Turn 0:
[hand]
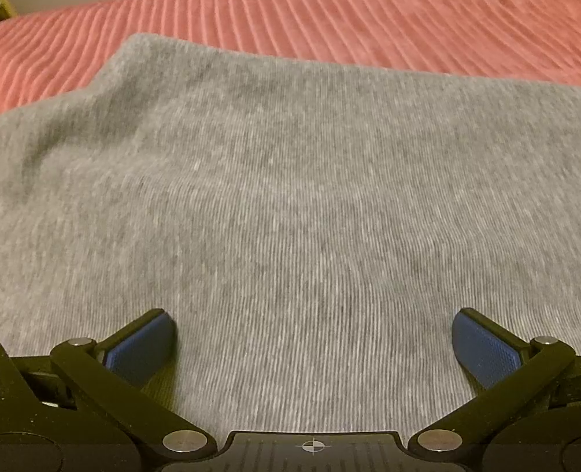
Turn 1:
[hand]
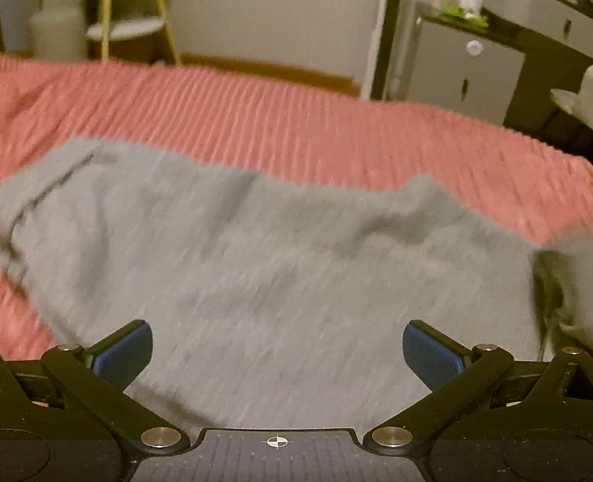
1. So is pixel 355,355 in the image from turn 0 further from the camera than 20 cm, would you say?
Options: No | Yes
No
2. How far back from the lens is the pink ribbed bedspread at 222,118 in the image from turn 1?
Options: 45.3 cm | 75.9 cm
45.3 cm
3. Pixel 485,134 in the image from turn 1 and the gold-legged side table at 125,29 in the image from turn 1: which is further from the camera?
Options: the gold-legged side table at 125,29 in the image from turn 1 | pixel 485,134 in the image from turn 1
the gold-legged side table at 125,29 in the image from turn 1
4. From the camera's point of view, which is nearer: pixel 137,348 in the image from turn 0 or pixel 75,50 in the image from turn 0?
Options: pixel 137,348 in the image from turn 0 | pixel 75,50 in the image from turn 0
pixel 137,348 in the image from turn 0
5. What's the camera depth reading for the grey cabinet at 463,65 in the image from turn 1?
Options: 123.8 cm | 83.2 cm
123.8 cm
